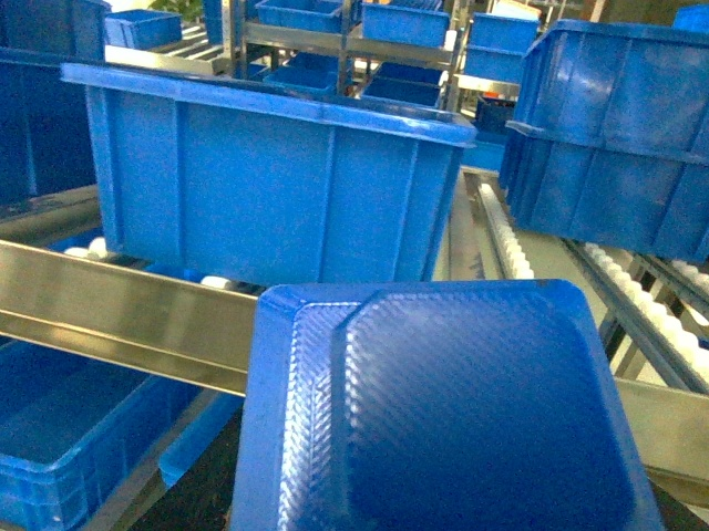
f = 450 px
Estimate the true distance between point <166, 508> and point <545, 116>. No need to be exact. I get 31 in.
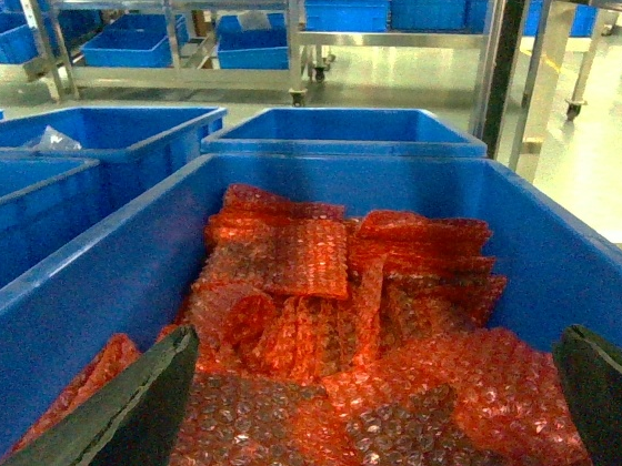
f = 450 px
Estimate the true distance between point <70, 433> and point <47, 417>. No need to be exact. I get 8 in.
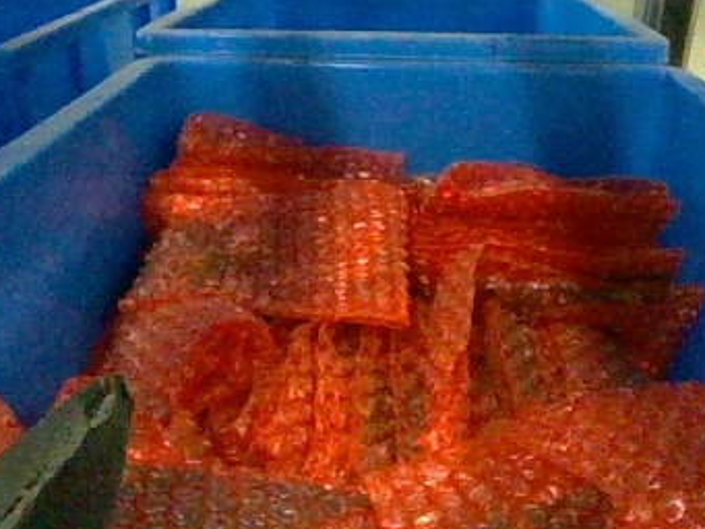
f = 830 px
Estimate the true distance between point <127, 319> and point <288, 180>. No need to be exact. I get 5 in.
